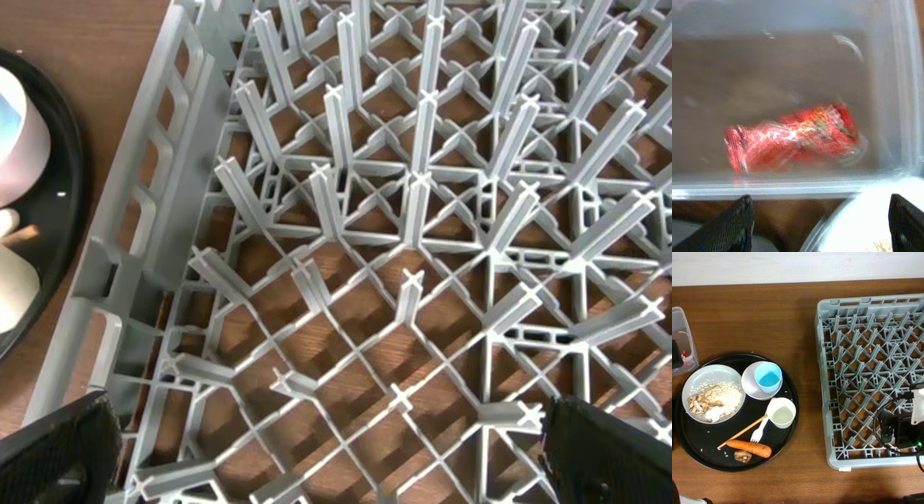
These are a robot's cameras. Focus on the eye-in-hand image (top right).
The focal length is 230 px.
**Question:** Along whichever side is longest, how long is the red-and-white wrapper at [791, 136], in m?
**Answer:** 0.137 metres

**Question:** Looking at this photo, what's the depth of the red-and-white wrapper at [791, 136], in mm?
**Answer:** 237 millimetres

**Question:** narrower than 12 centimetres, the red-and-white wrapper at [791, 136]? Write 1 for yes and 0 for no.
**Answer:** 1

